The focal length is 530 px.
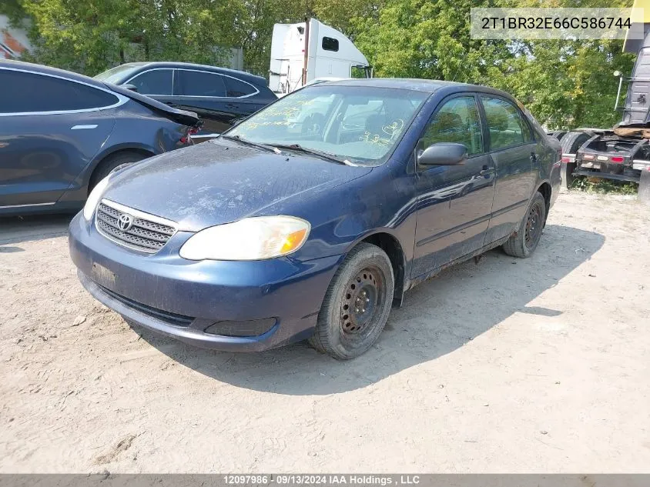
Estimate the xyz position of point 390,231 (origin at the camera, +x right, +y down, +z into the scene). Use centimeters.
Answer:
(41, -8, 336)

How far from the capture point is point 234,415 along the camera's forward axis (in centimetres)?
274

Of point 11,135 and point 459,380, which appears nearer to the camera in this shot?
point 459,380

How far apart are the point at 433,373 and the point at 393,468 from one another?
3.07ft

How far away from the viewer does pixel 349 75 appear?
1834 centimetres

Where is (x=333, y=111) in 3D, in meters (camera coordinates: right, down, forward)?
(0.06, -1.02, 4.08)

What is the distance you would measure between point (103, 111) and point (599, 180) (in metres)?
8.80

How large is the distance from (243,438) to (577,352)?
2.44 metres

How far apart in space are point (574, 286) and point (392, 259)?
2369 millimetres

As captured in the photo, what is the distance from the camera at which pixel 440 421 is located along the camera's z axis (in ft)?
9.27

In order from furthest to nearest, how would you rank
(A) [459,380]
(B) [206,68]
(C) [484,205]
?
(B) [206,68], (C) [484,205], (A) [459,380]

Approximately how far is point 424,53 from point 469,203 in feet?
51.9

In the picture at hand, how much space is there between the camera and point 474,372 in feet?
10.9

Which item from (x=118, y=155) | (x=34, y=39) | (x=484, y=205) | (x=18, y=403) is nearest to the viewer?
(x=18, y=403)

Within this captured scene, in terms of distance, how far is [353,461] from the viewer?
2.48 meters

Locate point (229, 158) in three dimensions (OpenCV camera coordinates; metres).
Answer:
(-0.65, -0.58, 3.60)

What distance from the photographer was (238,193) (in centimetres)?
304

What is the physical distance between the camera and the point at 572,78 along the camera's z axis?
14401mm

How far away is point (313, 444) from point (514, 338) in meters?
1.94

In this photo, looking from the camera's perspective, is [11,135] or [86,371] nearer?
[86,371]

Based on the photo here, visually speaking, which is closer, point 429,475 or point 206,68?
point 429,475

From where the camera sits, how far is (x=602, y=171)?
31.3 ft

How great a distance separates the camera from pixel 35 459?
235 cm
